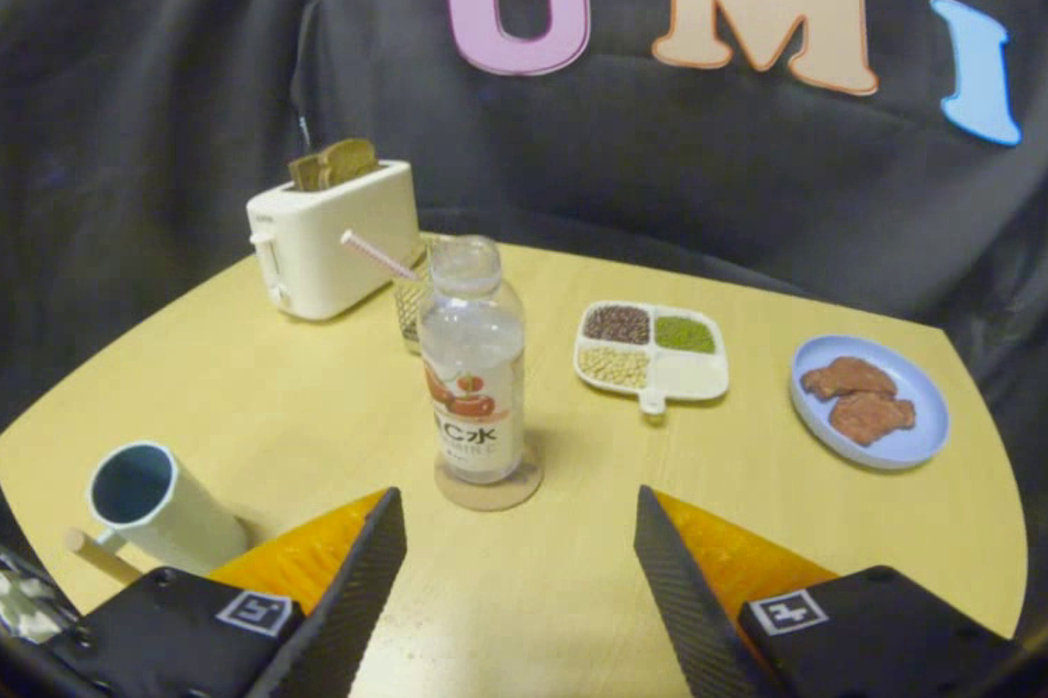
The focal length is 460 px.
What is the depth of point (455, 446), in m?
0.297
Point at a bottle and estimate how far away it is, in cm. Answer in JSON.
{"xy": [473, 362], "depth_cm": 24.8}
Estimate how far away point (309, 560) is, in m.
0.090
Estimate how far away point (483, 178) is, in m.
0.811
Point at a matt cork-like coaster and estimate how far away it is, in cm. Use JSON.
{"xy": [489, 495], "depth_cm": 32.7}
